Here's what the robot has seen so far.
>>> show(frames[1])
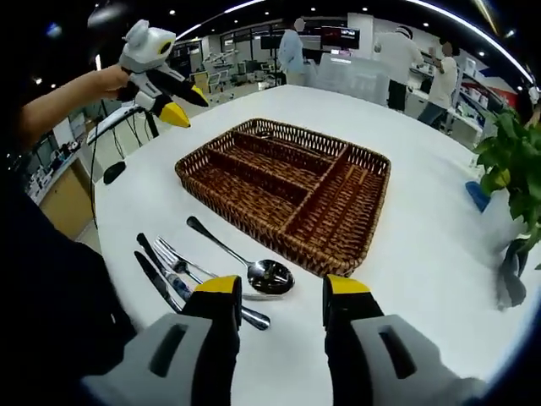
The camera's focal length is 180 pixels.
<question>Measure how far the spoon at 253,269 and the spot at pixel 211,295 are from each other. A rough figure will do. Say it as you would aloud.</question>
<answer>Five inches</answer>
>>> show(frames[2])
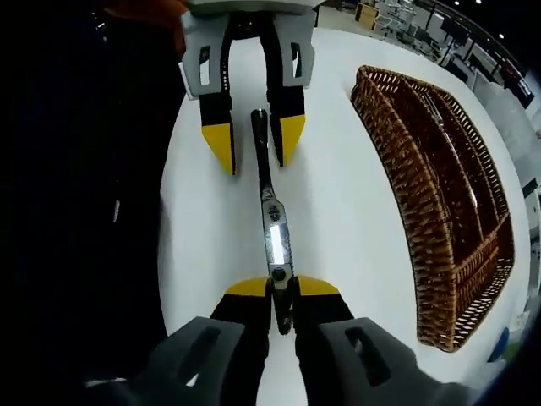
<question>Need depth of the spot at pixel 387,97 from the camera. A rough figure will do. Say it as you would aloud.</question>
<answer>Eight inches</answer>
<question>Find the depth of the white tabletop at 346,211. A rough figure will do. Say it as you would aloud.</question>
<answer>Six inches</answer>
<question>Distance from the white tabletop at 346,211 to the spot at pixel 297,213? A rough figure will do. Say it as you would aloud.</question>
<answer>Two inches</answer>
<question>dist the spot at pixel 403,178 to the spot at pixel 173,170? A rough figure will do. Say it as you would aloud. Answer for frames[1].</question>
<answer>Twenty-one inches</answer>
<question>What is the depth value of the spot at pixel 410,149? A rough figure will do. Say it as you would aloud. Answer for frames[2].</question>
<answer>Five inches</answer>
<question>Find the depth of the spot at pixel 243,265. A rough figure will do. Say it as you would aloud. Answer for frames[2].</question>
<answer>Six inches</answer>
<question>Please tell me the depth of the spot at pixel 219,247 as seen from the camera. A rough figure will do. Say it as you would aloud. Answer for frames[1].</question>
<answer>Nine inches</answer>
